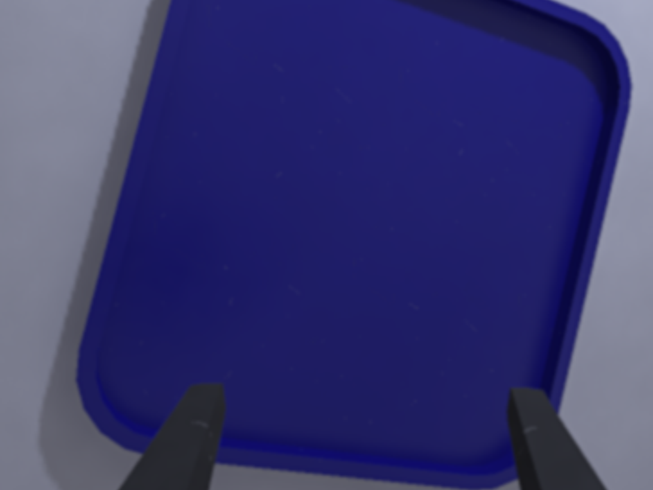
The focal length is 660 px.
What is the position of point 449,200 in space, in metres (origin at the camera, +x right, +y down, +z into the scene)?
(0.062, -0.023, 0.330)

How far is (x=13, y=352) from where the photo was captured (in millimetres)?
290

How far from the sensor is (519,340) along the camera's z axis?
1.153 ft

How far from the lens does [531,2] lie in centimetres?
31.6

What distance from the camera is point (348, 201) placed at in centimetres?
31.6

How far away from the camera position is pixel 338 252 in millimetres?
318

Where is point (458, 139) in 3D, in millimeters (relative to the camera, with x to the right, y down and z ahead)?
(67, -54, 327)

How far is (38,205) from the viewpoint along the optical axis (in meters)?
0.284

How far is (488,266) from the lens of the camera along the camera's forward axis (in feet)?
1.118

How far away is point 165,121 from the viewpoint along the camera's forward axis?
0.950 ft
